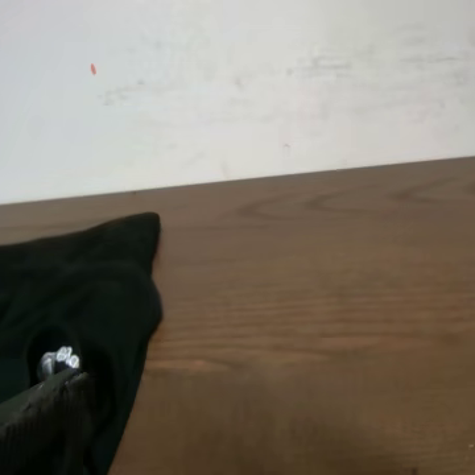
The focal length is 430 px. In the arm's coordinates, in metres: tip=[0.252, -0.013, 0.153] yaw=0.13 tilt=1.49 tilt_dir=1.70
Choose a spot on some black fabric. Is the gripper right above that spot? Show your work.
Black fabric: pixel (49, 292)
Where the gripper would land: below the picture
Gap right in the picture ≈ -0.218 m
Gap up in the picture ≈ 0.223 m
Picture right, in the arm's axes = (cos(yaw), sin(yaw)) = (cos(0.13), sin(0.13)) = (0.992, 0.130)
Picture up, in the arm's axes = (-sin(yaw), cos(yaw)) = (-0.130, 0.992)
Move = gap right × picture right + gap up × picture up = -0.218 × (0.992, 0.130) + 0.223 × (-0.130, 0.992) = (-0.245, 0.193) m
New position = tip + move = (0.252, -0.013) + (-0.245, 0.193) = (0.007, 0.180) m
Distance to move = √((-0.245)² + 0.193²) = 0.312 m
Lined up (within 0.02 m)? 0.312 ≥ 0.02, so no
